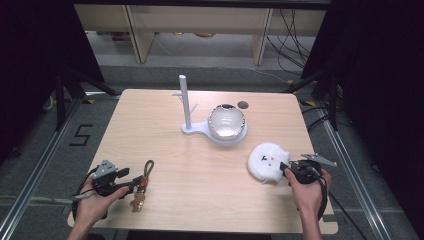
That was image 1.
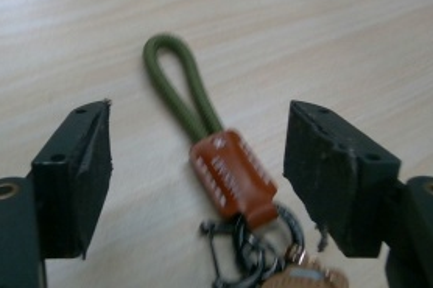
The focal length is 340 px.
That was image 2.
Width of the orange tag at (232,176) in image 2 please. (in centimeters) ~2.3 cm
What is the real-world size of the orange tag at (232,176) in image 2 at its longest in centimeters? ~3.8 cm
